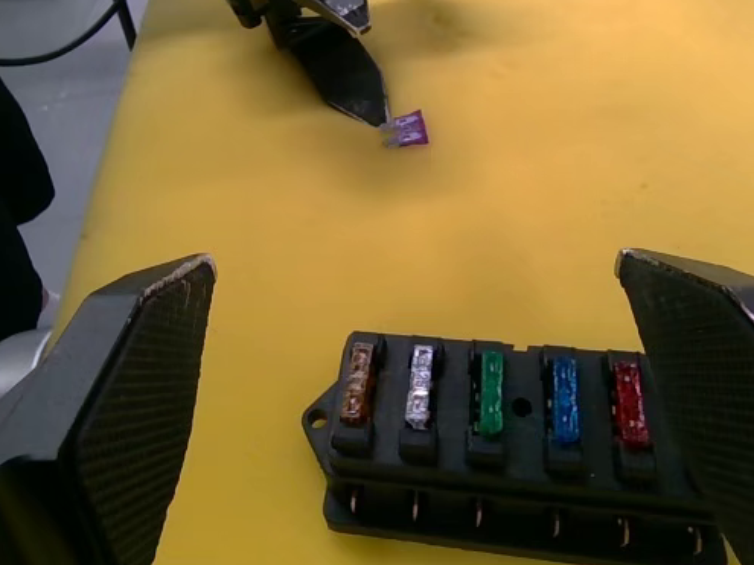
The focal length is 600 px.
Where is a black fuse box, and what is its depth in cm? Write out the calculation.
Location: (517, 454)
Edge pixels: (506, 551), (534, 346)
Size in the image = sqrt((534 - 506)^2 + (551 - 346)^2) = 207 px
True size: about 5.1 cm
Distance from the camera = focal length * true size / size in the image = 600 * 5.1 / 207 = 14.8 cm
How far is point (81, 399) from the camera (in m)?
0.060
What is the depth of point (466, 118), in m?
0.259
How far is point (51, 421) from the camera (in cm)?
5.8
